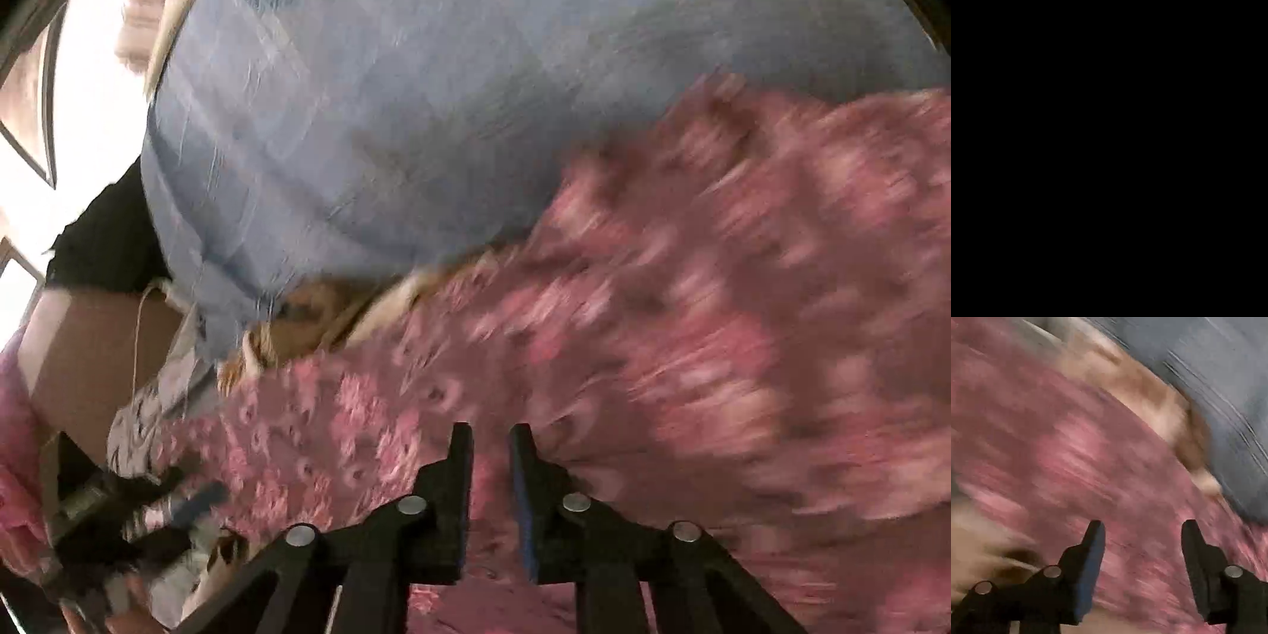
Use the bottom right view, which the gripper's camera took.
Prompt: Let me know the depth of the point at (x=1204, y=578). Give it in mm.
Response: 75 mm.

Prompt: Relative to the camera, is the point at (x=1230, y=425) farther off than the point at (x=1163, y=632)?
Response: Yes.

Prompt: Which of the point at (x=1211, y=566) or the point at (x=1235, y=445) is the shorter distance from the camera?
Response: The point at (x=1211, y=566).

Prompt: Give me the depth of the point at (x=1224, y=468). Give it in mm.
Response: 307 mm.

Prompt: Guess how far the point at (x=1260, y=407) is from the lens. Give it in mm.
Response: 266 mm.

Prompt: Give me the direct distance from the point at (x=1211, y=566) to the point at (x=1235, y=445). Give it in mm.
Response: 260 mm.

